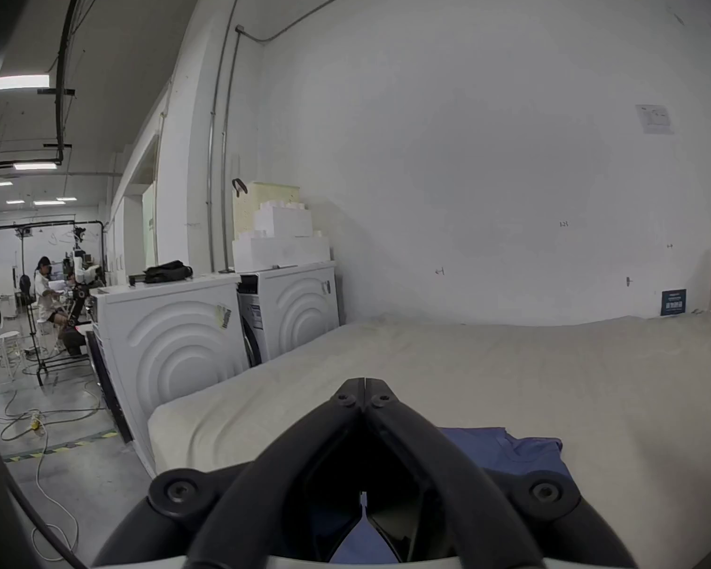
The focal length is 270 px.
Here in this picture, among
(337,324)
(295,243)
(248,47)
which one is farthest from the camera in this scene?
(248,47)

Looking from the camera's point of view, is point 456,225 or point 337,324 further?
point 337,324

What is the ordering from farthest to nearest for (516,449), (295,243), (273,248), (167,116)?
(167,116)
(295,243)
(273,248)
(516,449)

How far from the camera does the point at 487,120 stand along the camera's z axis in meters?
1.055

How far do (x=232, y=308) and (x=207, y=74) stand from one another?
2004 millimetres

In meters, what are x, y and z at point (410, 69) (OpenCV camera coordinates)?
(0.320, -1.265, 1.202)

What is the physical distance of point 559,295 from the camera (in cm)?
100.5

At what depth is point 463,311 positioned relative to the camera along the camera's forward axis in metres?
1.293

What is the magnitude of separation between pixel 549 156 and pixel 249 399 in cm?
154.1

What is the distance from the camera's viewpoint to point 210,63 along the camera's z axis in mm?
1485

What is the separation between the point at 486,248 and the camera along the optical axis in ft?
3.887

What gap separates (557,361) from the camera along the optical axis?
2.165 ft

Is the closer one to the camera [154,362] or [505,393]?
[505,393]

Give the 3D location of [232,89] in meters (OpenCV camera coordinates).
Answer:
(-1.080, -1.640, 1.712)

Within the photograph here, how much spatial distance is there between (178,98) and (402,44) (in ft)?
6.639

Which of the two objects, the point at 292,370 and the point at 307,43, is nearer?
the point at 292,370

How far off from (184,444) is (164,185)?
2.245 metres

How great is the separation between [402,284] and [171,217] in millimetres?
1836

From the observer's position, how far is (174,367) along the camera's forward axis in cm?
75.7

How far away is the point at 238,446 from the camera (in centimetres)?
48.8

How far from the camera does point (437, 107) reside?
3.870 ft

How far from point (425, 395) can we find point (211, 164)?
2031mm

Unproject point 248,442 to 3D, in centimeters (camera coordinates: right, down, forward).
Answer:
(-23.8, 35.6, 50.0)
